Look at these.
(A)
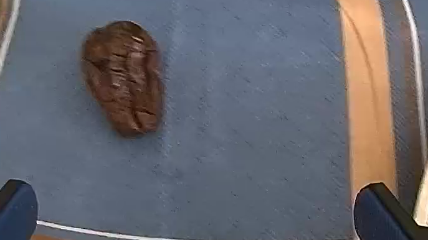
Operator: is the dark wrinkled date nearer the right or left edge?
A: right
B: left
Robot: B
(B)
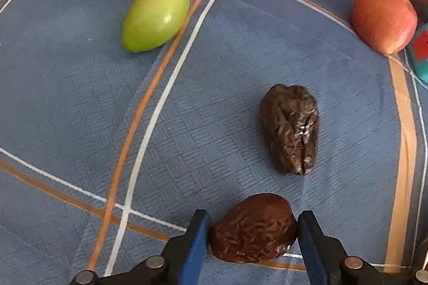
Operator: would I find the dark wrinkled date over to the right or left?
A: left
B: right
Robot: B
